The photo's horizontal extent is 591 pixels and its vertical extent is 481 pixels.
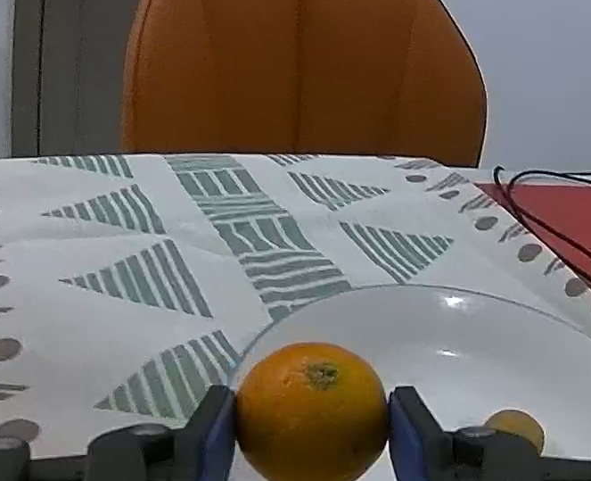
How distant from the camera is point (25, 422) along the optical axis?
24.9cm

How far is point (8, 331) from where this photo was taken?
0.288 metres

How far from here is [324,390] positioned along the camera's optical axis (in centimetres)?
13.7

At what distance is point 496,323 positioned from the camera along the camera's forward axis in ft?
1.025

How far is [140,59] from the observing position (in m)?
0.625

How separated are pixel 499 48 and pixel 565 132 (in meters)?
0.245

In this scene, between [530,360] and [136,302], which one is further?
[136,302]

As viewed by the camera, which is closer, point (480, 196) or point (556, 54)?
point (480, 196)

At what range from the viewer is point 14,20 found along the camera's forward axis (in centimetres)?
144.7

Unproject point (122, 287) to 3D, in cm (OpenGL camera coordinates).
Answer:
(-9.0, -2.4, -33.7)

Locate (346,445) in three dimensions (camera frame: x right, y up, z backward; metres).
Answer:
(0.010, -0.043, -0.134)

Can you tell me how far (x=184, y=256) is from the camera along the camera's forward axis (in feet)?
1.225

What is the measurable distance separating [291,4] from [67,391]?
608mm

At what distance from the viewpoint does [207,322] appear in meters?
0.324

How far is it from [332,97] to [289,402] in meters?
0.705

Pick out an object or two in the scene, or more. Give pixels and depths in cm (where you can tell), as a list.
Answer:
- white plate [502,345]: 30.8 cm
- small yellowish fruit [515,427]
- orange chair [301,51]: 78.3 cm
- round orange [312,403]: 13.5 cm

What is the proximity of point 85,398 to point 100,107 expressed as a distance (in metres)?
1.496

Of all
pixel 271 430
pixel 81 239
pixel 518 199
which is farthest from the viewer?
pixel 518 199
